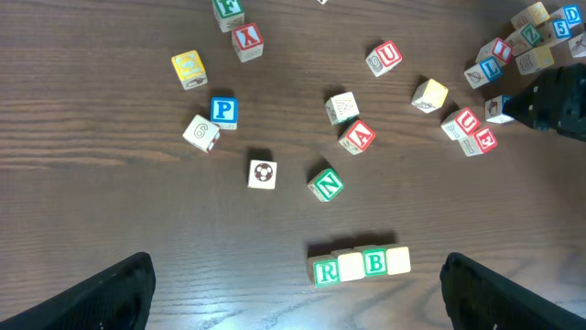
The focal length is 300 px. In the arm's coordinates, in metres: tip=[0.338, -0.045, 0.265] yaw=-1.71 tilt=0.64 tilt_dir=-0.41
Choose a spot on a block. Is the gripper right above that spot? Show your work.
Block: pixel (188, 64)
Spot straight below the gripper: (248, 227)
Offset right in the image ≈ -0.077 m
Offset up in the image ≈ 0.183 m
Image right, in the arm's axes = (cos(yaw), sin(yaw)) = (cos(-1.71), sin(-1.71)) = (-0.139, -0.990)
Image up, in the arm's axes = (-sin(yaw), cos(yaw)) = (0.990, -0.139)
Move = offset right × image right + offset up × image up = -0.077 × (-0.139, -0.990) + 0.183 × (0.990, -0.139) = (0.192, 0.051) m
New position = tip + move = (0.338, -0.045) + (0.192, 0.051) = (0.530, 0.006) m
Length of the move = √(0.192² + 0.051²) = 0.199 m
Lined up (within 0.02 m)? 0.199 ≥ 0.02, so no
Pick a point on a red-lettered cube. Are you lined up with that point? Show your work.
Red-lettered cube: pixel (359, 136)
Spot straight below the gripper: (248, 227)
Offset right in the image ≈ 0.129 m
Offset up in the image ≈ 0.113 m
Image right, in the arm's axes = (cos(yaw), sin(yaw)) = (cos(-1.71), sin(-1.71)) = (-0.139, -0.990)
Image up, in the arm's axes = (-sin(yaw), cos(yaw)) = (0.990, -0.139)
Move = offset right × image right + offset up × image up = 0.129 × (-0.139, -0.990) + 0.113 × (0.990, -0.139) = (0.094, -0.143) m
New position = tip + move = (0.338, -0.045) + (0.094, -0.143) = (0.432, -0.188) m
Length of the move = √(0.094² + (-0.143)²) = 0.171 m
Lined up (within 0.02 m)? 0.171 ≥ 0.02, so no
